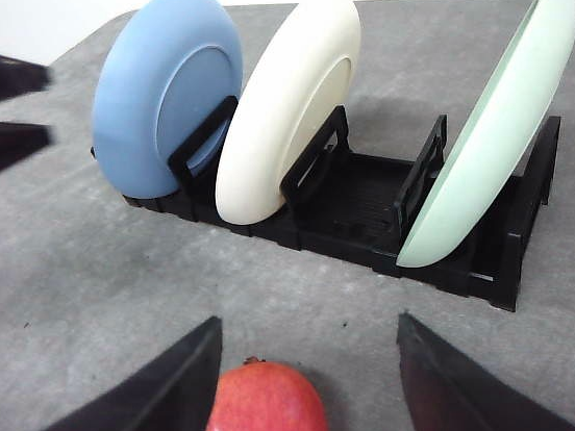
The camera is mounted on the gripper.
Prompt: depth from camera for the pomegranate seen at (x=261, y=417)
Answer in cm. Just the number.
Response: 24.7

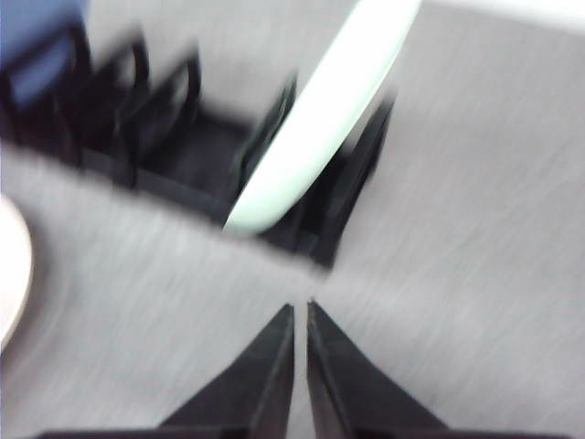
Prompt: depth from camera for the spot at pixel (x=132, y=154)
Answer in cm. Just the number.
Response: 32.7

